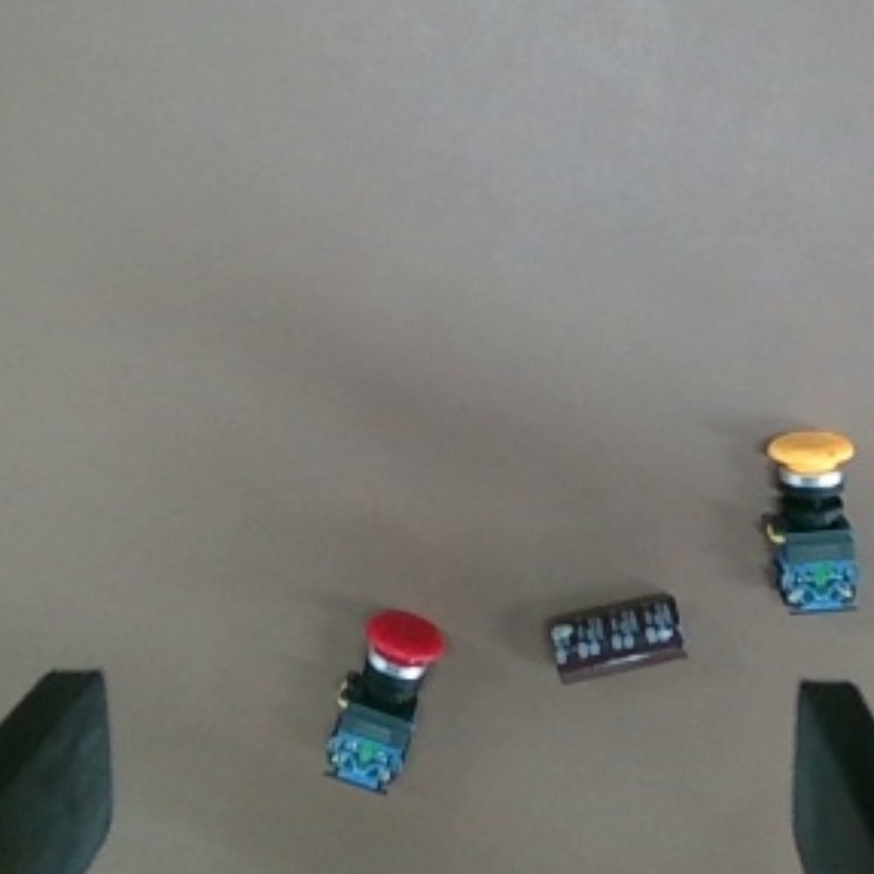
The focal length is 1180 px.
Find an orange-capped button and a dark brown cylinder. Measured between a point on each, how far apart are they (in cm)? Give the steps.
Orange-capped button: pixel (805, 525), depth: about 54.5 cm
Dark brown cylinder: pixel (619, 631), depth: about 55.1 cm
Difference across the image: about 10.0 cm
Depth difference = 55.1 - 54.5 = 0.6 cm
Total distance = sqrt(difference across the image^2 + depth difference^2) = sqrt(10.0^2 + 0.6^2) = 10.0 cm
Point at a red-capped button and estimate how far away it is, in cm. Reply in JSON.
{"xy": [388, 695], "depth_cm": 55.4}
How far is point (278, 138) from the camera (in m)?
0.561
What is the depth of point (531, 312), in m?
0.565
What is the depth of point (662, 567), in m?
0.574
